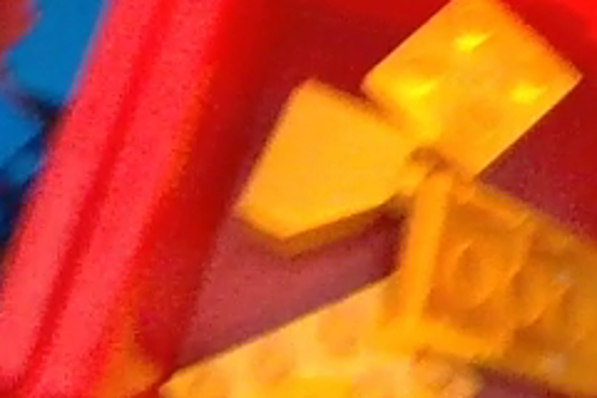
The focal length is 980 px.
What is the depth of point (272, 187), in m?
0.211
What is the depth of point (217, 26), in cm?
17.8
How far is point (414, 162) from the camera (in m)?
0.211
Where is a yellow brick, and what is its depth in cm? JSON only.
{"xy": [471, 78], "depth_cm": 20.7}
